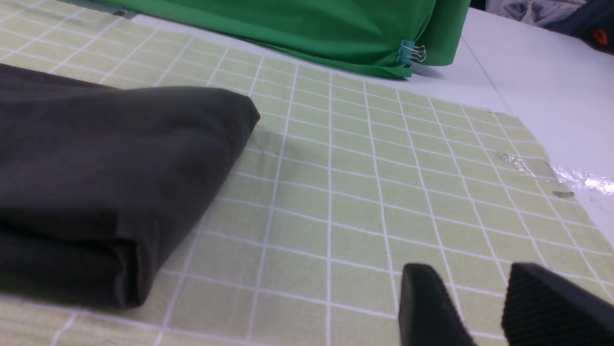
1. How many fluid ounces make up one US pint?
One US pint is 16 US fluid ounces.
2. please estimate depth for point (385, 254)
338 mm
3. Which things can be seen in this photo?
There is a dark folded cloth, a pale green tabletop, green fabric with a clip on it, and two dark gripper fingers.
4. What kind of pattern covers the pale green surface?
A grid of light lines
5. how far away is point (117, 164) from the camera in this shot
264 mm
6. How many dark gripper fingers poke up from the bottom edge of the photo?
Two
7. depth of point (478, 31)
1036 mm
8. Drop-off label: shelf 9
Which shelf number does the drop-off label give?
Shelf 9
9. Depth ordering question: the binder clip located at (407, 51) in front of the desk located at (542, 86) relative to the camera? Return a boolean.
true
